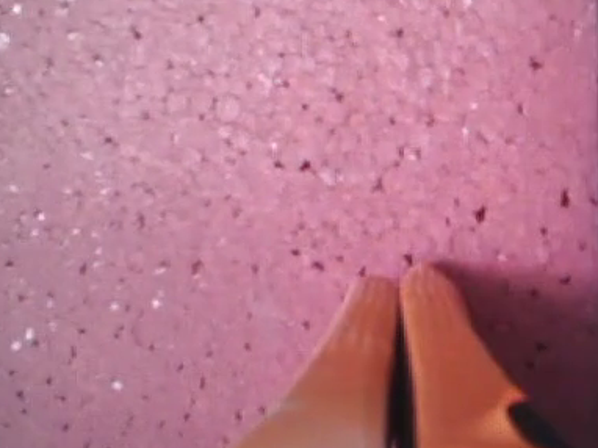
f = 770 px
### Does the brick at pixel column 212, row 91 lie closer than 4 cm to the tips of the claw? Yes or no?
no

